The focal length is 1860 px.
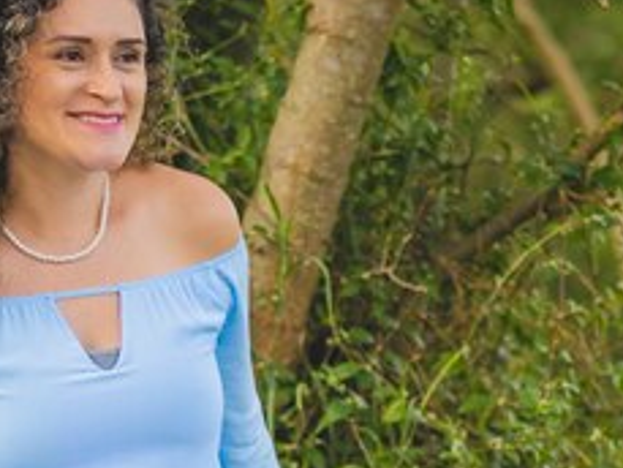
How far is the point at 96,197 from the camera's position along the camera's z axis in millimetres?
3113

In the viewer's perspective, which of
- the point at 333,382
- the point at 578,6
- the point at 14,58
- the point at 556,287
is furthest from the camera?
the point at 578,6

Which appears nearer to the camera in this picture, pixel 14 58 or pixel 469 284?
pixel 14 58

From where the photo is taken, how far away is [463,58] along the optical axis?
4599 millimetres

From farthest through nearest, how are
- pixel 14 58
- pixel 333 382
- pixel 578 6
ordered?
pixel 578 6
pixel 333 382
pixel 14 58

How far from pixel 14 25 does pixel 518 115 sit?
25.4 ft

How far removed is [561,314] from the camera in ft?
14.4

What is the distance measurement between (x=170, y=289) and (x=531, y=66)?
9.05 metres

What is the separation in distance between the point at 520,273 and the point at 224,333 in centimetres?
133

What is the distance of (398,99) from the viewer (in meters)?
4.55

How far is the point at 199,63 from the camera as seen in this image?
4.51m

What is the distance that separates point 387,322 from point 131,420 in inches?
57.8

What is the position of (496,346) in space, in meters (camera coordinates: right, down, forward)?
(0.44, 0.27, 4.42)

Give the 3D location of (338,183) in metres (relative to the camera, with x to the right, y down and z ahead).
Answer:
(0.06, -0.11, 4.19)

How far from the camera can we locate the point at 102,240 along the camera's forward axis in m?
3.07

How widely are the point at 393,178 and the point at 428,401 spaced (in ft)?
1.95

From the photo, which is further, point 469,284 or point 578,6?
point 578,6

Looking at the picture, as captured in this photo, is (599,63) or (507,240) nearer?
(507,240)

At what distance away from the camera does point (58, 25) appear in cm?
302

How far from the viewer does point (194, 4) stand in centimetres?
463

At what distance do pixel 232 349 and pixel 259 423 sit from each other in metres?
0.15

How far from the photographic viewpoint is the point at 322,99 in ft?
13.6

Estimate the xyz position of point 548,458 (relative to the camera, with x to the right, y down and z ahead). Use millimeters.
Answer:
(540, 513, 4205)
